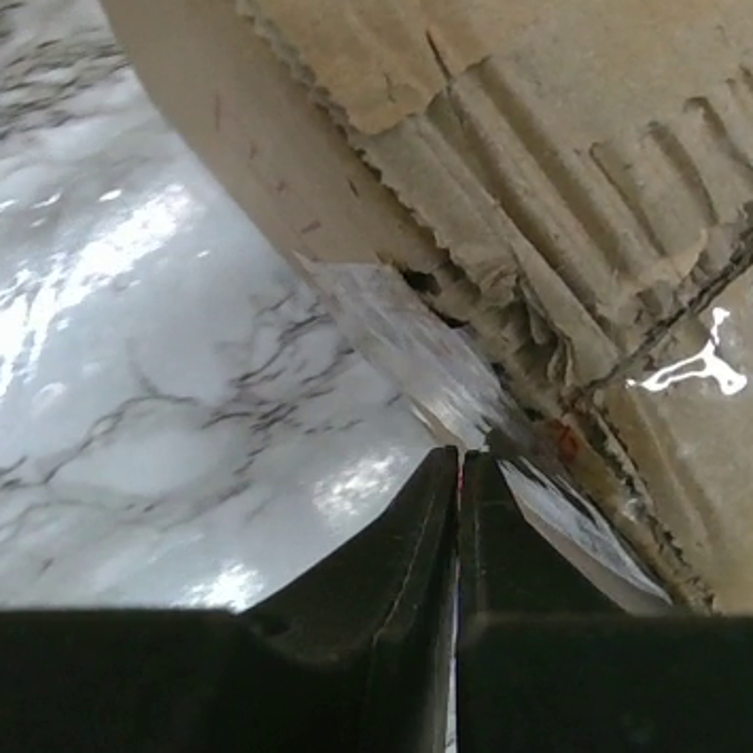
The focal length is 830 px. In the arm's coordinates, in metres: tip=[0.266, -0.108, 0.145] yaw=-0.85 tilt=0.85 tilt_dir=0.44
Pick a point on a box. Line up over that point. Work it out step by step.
Box: pixel (705, 168)
Going straight down, the gripper lands at: (357, 397)
Error right in the picture: about 0.011 m
Error up in the picture: about 0.044 m
Picture right, in the arm's axes = (cos(yaw), sin(yaw)) = (cos(-0.85), sin(-0.85)) = (0.660, -0.751)
Picture up, in the arm's axes = (-sin(yaw), cos(yaw)) = (0.751, 0.660)
Move = error right * picture right + error up * picture up = 0.011 * (0.660, -0.751) + 0.044 * (0.751, 0.660) = (0.040, 0.021) m
Target = tip + move = (0.266, -0.108) + (0.040, 0.021) = (0.306, -0.087) m
Distance to move = sqrt(0.040^2 + 0.021^2) = 0.045 m
Lined up before moving (within 0.02 m)? 0.045 >= 0.02, so no
